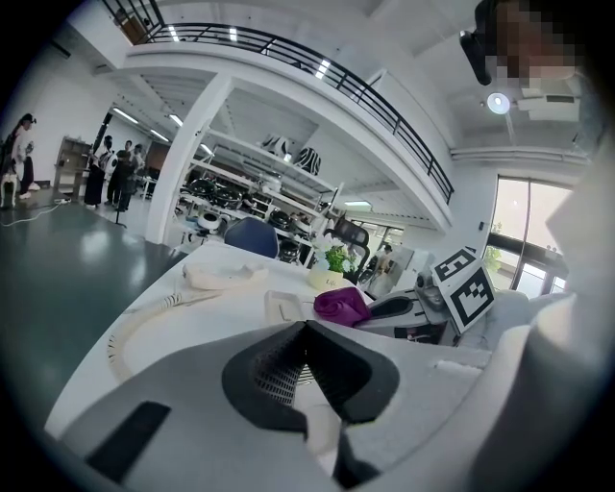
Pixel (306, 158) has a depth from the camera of 1.70 m.
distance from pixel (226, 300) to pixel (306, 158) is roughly 1.93 m
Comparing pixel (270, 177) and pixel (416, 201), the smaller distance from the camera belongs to pixel (270, 177).
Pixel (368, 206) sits 4.06 m from the camera.
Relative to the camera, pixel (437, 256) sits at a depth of 2.89 m.
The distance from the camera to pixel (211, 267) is 0.34 m.
